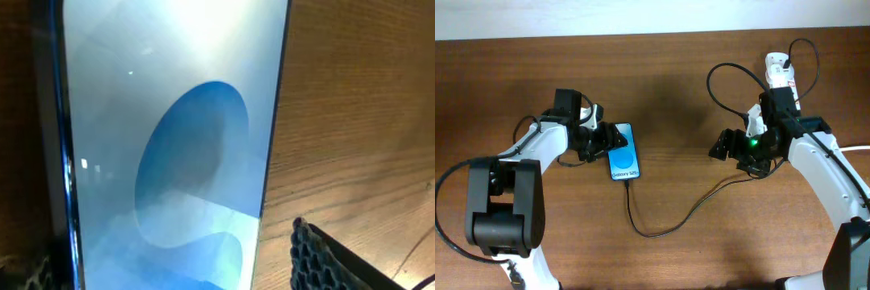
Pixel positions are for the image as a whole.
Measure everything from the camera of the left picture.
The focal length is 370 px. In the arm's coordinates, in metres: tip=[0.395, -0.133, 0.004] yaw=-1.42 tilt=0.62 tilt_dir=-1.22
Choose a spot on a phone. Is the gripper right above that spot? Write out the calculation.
Phone: pixel (163, 79)
Where the gripper would land: (176, 236)
Error right in the picture ≈ -0.005 m
Error up in the picture ≈ 0.043 m
Picture right, in the arm's axes = (cos(yaw), sin(yaw)) = (cos(-1.42), sin(-1.42)) = (0.150, -0.989)
Picture up, in the arm's axes = (-sin(yaw), cos(yaw)) = (0.989, 0.150)
Move = error right × picture right + error up × picture up = -0.005 × (0.150, -0.989) + 0.043 × (0.989, 0.150) = (0.042, 0.011) m
New position = tip + move = (0.395, -0.133) + (0.042, 0.011) = (0.437, -0.122) m
Distance to move = √(0.042² + 0.011²) = 0.043 m
Lined up (within 0.02 m)? 0.043 ≥ 0.02, so no
